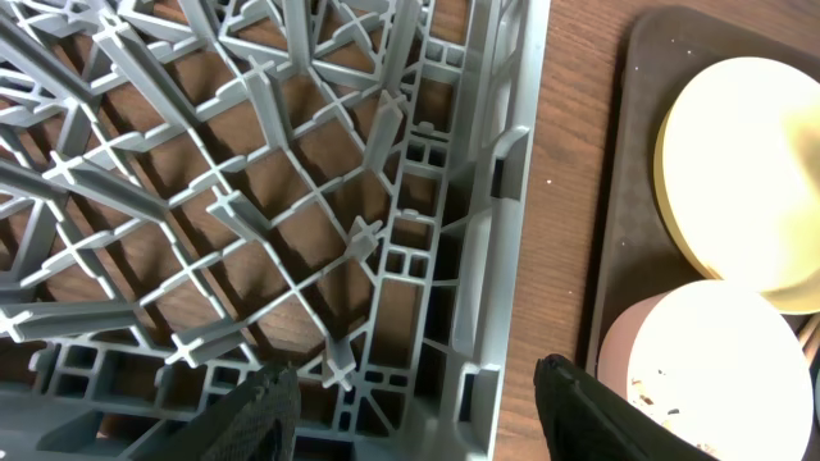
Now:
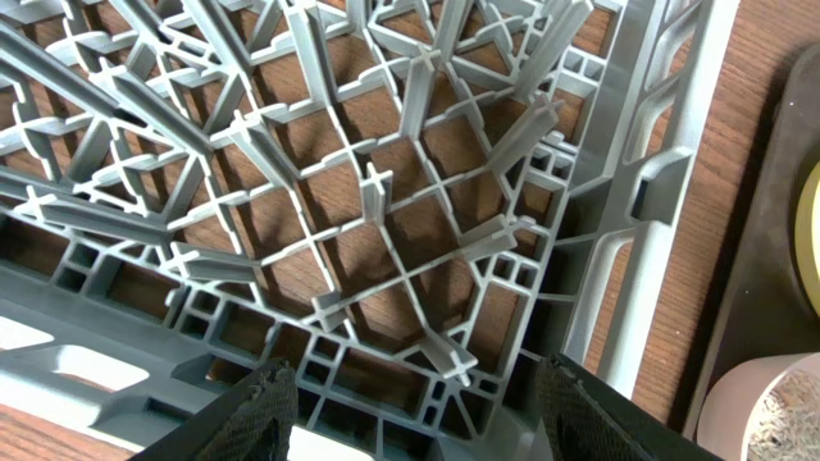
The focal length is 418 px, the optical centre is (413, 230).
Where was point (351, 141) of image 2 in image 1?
[217, 161]
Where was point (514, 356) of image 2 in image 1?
[418, 347]
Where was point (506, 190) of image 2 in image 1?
[387, 186]
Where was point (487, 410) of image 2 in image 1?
[401, 404]
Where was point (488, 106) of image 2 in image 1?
[357, 106]
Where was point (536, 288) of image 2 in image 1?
[429, 277]
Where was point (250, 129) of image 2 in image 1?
[73, 170]
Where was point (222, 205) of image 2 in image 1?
[82, 250]
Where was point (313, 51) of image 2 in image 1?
[144, 75]
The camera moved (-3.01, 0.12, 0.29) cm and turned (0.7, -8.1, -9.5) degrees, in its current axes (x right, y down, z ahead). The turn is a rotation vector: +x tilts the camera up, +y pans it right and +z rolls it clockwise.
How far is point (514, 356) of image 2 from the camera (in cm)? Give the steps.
Same point in image 1: (418, 347)
Lens distortion: small
Corrected for the turn = (418, 347) rotated by (-0.7, 8.1, 9.5) degrees = (457, 358)
Shift in x = 457 - 514 = -57 px
Pixels from centre = 457 - 413 = 44 px
Depth = (focal length * move right - pixels from centre * move ahead) / shift = (418 * (-3.01) - 44 * 0.29) / (-57) = (-1258.18 - 12.76) / (-57) = -1270.94 / (-57) = 22.3 cm
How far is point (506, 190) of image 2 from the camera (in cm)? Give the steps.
Same point in image 1: (387, 186)
Lens distortion: small
Corrected for the turn = (387, 186) rotated by (-0.7, 8.1, 9.5) degrees = (453, 192)
Shift in x = 453 - 506 = -53 px
Pixels from centre = 453 - 413 = 40 px
Depth = (focal length * move right - pixels from centre * move ahead) / shift = (418 * (-3.01) - 40 * 0.29) / (-53) = (-1258.18 - 11.6) / (-53) = -1269.78 / (-53) = 24.0 cm
